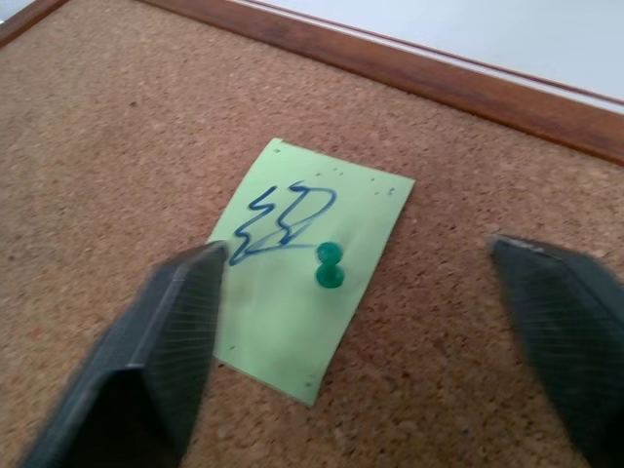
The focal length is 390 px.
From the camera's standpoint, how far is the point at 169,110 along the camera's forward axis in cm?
16.3

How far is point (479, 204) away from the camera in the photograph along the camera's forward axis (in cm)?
11.5

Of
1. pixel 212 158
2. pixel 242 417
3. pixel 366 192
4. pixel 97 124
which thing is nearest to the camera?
pixel 242 417

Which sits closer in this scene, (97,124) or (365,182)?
(365,182)

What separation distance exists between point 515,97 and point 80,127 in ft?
0.575

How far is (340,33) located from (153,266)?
123 mm

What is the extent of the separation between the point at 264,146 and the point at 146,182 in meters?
0.046

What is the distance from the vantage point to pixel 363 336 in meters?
0.101

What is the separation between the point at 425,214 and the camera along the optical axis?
11.6 centimetres

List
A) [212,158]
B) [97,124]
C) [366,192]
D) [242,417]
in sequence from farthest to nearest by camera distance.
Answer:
[97,124] → [212,158] → [366,192] → [242,417]

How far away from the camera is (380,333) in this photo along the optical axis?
101 mm

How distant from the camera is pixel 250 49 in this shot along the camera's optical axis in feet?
0.574

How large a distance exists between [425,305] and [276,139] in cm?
8.0

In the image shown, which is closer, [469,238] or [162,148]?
[469,238]

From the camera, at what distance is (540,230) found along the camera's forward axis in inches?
4.22

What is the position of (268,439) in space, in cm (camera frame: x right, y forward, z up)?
(-0.9, 9.3, -5.0)

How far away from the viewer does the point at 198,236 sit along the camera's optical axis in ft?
0.417

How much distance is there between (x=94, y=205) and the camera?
5.62 inches

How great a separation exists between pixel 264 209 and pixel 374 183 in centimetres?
3.7

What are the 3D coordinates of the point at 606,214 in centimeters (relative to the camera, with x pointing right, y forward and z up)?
(8.4, 10.6, 0.5)

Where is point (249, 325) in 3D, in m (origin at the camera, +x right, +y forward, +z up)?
(-0.016, 0.108, -0.026)

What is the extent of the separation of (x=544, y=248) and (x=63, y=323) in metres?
0.135

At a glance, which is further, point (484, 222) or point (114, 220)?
point (114, 220)
